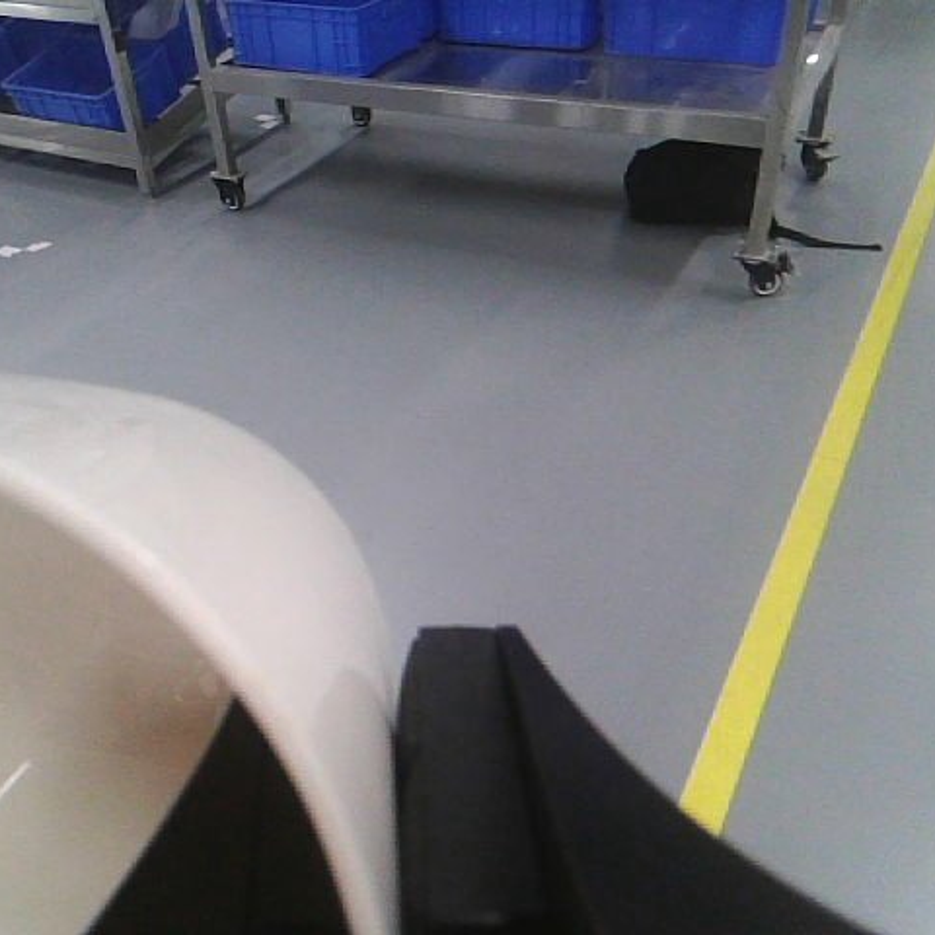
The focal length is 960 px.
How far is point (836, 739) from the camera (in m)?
1.218
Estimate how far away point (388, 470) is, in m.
1.705
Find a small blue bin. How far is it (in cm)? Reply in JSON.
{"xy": [332, 37], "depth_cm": 232.2}
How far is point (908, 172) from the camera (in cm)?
251.9
